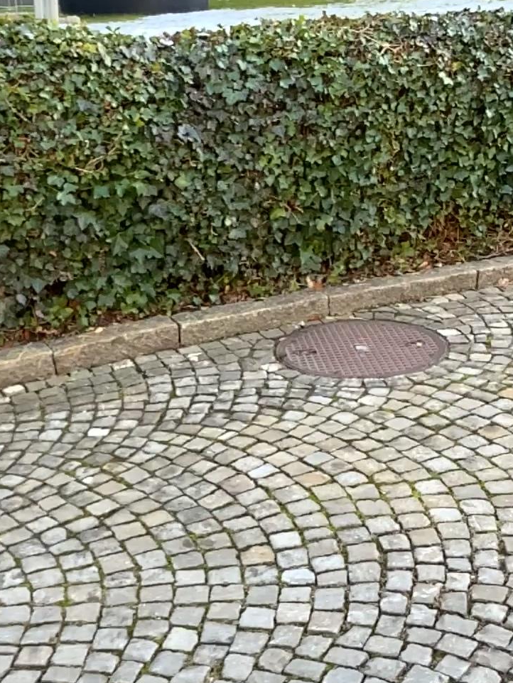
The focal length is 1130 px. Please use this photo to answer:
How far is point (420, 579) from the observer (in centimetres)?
315

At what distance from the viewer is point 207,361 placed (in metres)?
4.85

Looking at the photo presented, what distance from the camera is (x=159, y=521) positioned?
3.57 meters

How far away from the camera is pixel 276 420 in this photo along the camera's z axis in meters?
4.25

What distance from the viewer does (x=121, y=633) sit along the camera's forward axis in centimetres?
300

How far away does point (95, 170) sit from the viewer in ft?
16.3

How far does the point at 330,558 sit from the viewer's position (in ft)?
10.8

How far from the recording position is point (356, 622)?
2.98 metres

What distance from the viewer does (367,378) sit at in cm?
458
